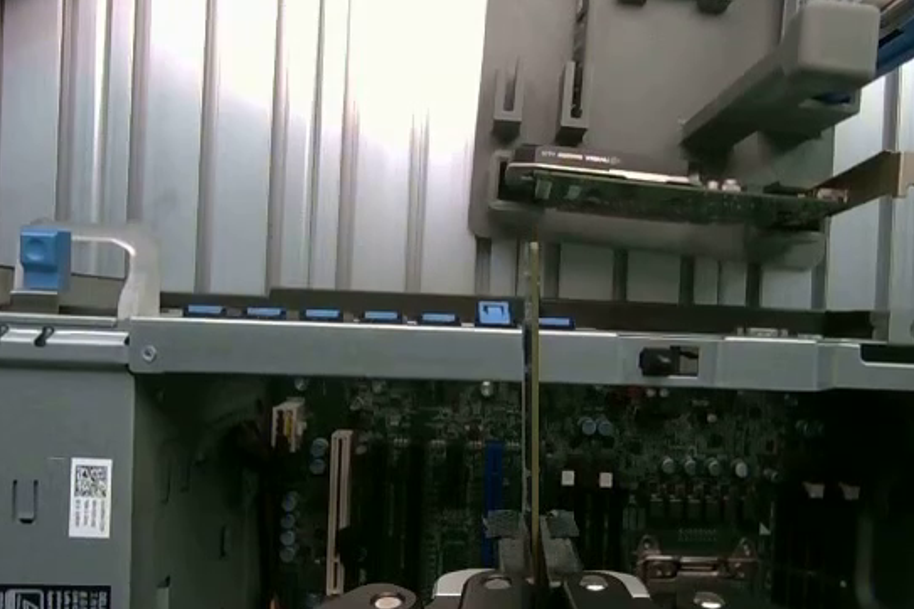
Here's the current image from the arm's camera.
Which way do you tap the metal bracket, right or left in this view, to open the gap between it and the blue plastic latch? Right.
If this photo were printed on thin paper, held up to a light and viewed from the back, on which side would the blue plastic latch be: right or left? Right.
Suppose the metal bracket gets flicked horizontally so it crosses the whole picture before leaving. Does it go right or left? Left.
